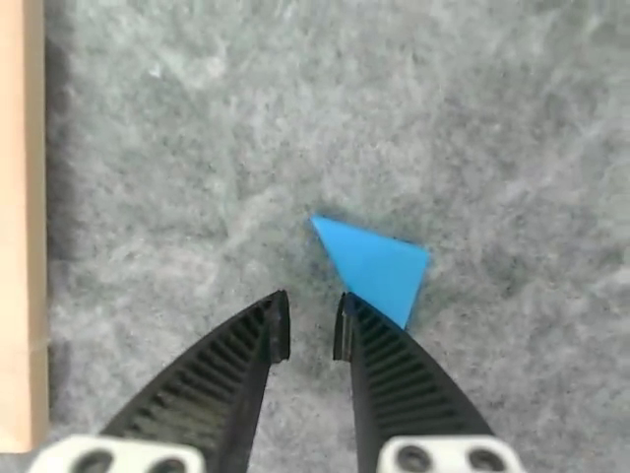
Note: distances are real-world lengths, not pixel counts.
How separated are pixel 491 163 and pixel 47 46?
0.121 meters

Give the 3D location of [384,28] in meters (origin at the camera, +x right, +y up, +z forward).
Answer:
(0.016, 0.055, 0.117)

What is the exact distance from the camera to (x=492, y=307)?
132 mm

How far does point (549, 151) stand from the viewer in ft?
0.412

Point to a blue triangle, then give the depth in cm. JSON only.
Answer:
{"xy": [374, 264], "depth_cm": 12.2}

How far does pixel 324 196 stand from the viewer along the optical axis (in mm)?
124

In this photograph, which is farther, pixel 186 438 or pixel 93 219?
pixel 93 219

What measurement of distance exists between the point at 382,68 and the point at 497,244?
0.195 ft

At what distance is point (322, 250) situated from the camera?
12.7cm

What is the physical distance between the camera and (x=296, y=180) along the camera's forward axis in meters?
0.123

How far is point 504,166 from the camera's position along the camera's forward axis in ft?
0.411

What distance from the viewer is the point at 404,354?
101 mm

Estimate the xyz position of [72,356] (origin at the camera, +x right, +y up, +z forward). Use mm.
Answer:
(-71, -34, 126)

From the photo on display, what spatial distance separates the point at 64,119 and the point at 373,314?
0.094m

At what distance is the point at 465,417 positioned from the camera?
84 millimetres

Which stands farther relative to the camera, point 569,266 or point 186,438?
point 569,266

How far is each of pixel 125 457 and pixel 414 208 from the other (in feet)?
0.298
